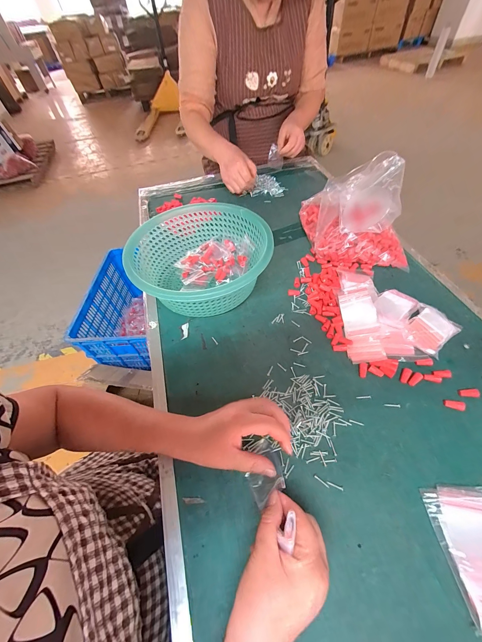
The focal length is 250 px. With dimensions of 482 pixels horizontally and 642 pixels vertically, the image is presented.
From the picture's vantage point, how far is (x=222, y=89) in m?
0.832

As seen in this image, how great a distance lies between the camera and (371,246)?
0.539 m

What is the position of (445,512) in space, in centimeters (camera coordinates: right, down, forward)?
(23.3, 21.9, 27.8)

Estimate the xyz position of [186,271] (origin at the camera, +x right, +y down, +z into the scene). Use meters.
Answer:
(-0.123, -0.109, 0.568)

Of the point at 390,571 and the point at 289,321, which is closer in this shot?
the point at 390,571

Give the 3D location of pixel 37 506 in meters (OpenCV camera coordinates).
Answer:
(-0.161, 0.148, 0.193)

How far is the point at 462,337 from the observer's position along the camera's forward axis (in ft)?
1.426

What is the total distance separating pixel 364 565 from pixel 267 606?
0.447 feet

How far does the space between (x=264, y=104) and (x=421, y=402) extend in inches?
39.46

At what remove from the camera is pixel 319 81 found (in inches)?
35.20

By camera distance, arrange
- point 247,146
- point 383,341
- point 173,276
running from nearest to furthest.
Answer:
point 383,341 < point 173,276 < point 247,146

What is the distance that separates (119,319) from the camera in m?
1.473

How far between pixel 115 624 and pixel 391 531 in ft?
0.940

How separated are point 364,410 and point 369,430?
2.8 centimetres

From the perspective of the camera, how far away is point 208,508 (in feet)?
1.002

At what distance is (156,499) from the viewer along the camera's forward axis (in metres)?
0.363

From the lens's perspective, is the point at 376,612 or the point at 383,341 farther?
the point at 383,341

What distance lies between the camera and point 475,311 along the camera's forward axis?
1.546 feet

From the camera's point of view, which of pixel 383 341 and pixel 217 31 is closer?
pixel 383 341

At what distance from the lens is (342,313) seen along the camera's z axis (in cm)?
45.9

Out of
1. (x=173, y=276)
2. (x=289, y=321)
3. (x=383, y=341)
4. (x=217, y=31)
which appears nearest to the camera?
(x=383, y=341)

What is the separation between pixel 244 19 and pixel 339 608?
1235 millimetres

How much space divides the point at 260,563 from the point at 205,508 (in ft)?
0.367
